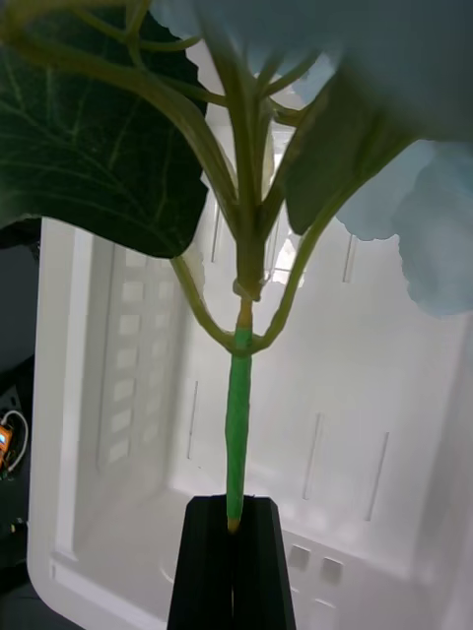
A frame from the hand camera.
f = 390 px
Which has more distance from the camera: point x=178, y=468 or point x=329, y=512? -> point x=178, y=468
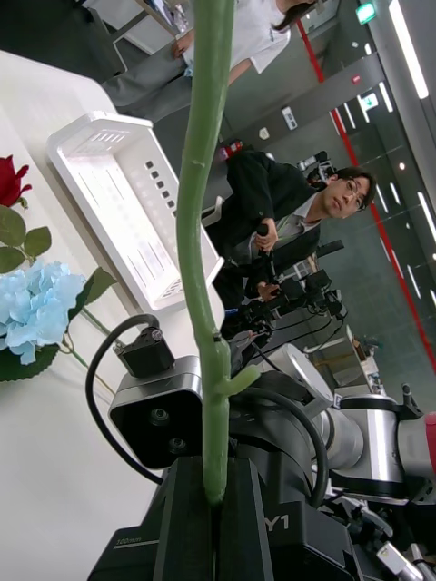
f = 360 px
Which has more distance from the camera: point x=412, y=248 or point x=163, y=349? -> point x=412, y=248
